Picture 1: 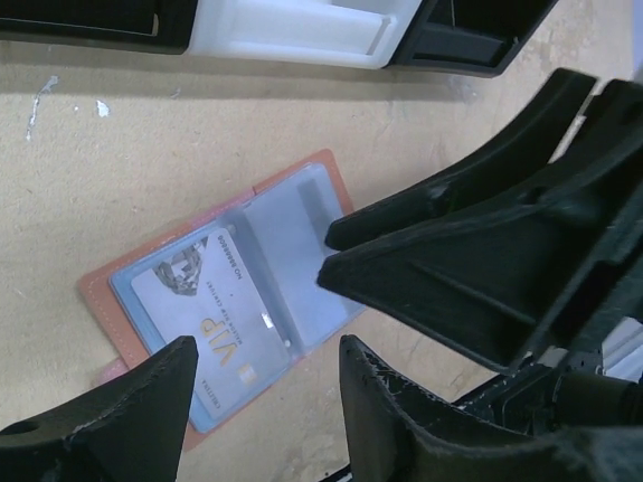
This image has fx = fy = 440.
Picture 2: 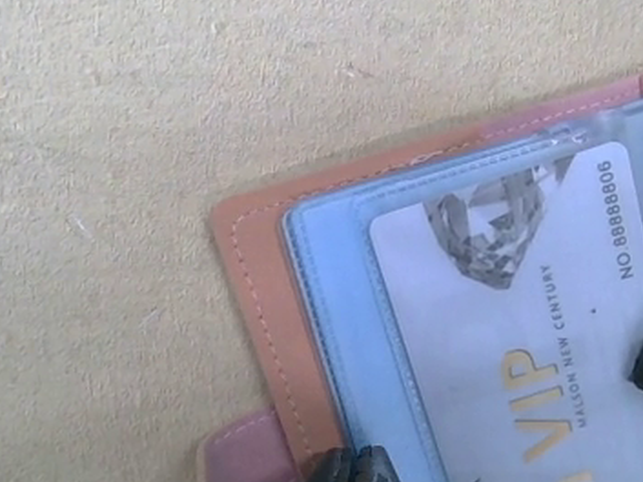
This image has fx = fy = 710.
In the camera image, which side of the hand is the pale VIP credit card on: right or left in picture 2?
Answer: Right
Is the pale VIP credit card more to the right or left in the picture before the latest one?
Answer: Left
